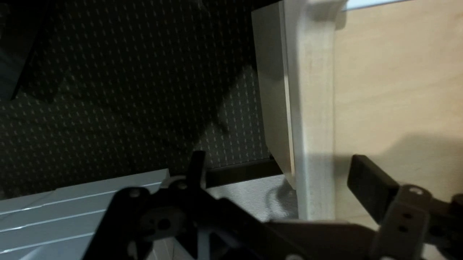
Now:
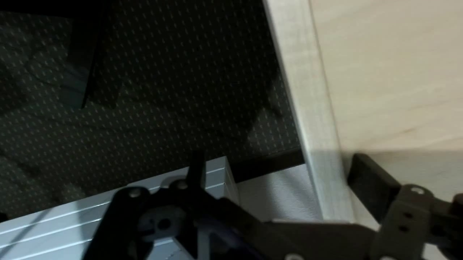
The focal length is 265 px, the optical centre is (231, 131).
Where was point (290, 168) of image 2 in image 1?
[230, 185]
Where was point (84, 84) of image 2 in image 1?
[16, 74]
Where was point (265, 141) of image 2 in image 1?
[210, 154]
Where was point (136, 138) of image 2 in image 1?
[73, 138]
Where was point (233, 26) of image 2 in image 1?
[191, 39]
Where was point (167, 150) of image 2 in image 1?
[107, 153]
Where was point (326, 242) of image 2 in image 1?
on the gripper
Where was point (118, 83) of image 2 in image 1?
[59, 77]
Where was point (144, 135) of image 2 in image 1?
[82, 135]
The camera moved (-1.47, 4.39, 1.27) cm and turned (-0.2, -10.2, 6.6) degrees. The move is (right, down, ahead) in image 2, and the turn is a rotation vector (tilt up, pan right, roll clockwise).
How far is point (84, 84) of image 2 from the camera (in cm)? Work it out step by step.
In image 1: (16, 74)
Lens distortion: small
Corrected for the turn = (16, 74) rotated by (0.2, 10.2, -6.6) degrees = (80, 99)
Parallax in y = 99 - 84 = 15 px
Pixels from centre = 99 - 131 = -32 px
Depth = (focal length * move down - pixels from centre * move ahead) / parallax = (265 * 4.39 - (-32) * 1.27) / 15 = (1163.35 - (-40.64)) / 15 = 1203.99 / 15 = 80.3 cm
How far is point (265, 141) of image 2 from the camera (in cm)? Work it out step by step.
In image 1: (210, 154)
Lens distortion: small
Corrected for the turn = (210, 154) rotated by (0.2, 10.2, -6.6) degrees = (260, 153)
Parallax in y = 153 - 141 = 12 px
Pixels from centre = 153 - 131 = 22 px
Depth = (focal length * move down - pixels from centre * move ahead) / parallax = (265 * 4.39 - 22 * 1.27) / 12 = (1163.35 - 27.94) / 12 = 1135.41 / 12 = 94.6 cm
